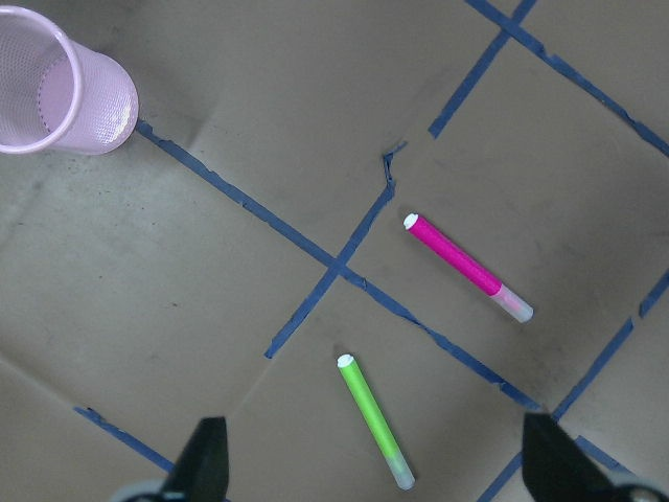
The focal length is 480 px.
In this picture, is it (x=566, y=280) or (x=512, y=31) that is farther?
(x=566, y=280)

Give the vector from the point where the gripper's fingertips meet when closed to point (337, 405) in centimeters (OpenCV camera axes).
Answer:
(-1.4, 8.0, 27.1)

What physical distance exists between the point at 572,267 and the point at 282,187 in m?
0.26

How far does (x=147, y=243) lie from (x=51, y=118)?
12.6 centimetres

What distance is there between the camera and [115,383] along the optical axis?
16.86 inches

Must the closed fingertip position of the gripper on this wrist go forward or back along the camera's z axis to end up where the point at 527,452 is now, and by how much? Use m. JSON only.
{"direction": "back", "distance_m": 0.018}

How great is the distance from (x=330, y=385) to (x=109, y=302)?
206mm

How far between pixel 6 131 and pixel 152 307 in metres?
0.17

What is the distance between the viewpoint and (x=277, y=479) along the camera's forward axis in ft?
1.44

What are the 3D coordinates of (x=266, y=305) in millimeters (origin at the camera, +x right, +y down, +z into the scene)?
(-65, 50, 419)

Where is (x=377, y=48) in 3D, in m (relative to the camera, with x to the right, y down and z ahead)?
(0.030, -0.161, 0.391)

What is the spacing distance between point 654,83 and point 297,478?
0.46 metres

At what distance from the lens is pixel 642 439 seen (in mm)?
435

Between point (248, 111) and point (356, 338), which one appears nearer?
point (248, 111)

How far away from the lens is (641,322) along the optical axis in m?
0.42

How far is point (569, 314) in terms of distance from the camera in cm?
42.0

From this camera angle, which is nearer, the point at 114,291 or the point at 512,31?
the point at 512,31

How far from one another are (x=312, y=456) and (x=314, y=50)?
0.35 metres

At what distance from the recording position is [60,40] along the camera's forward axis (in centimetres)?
29.6

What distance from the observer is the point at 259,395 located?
1.410ft

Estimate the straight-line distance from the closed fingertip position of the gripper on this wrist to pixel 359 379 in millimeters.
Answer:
262

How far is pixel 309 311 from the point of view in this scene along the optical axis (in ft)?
1.38

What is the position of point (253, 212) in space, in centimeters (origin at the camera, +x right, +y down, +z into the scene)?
(-7.4, -3.0, 40.8)

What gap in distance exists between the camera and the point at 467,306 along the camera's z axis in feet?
1.38

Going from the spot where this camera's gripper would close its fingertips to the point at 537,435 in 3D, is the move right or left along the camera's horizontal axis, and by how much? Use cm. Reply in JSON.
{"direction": "right", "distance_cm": 4.4}
